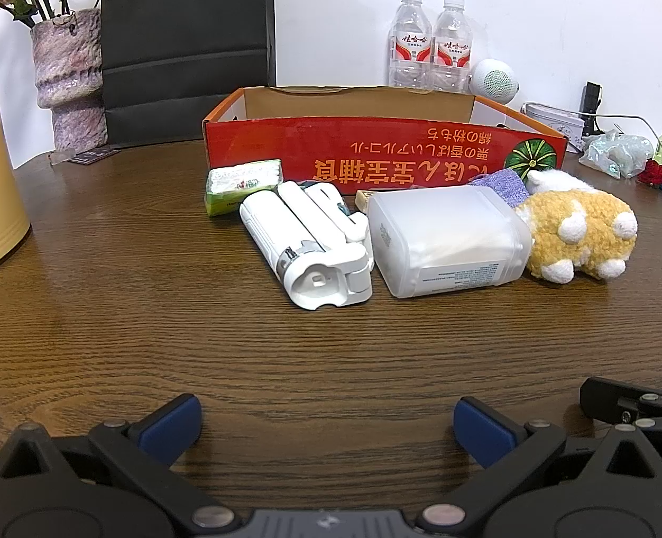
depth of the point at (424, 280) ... 203 mm
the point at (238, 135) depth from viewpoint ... 295 mm
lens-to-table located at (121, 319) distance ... 199 mm
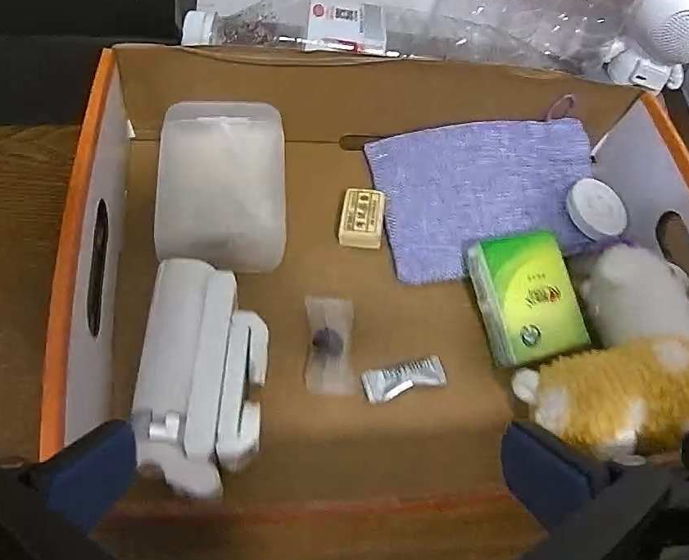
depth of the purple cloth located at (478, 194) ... 337 mm
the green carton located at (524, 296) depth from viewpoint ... 299 mm
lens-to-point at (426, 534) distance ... 256 mm
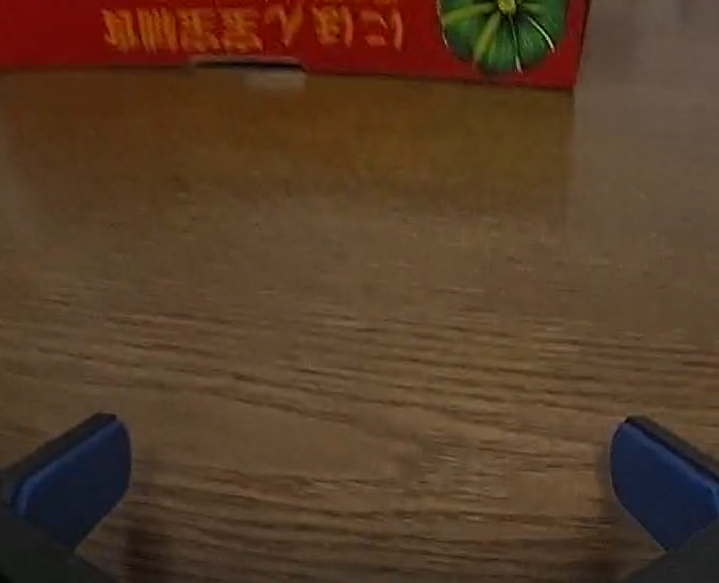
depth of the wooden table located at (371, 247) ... 238 mm
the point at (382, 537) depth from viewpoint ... 154 mm
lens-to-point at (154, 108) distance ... 325 mm
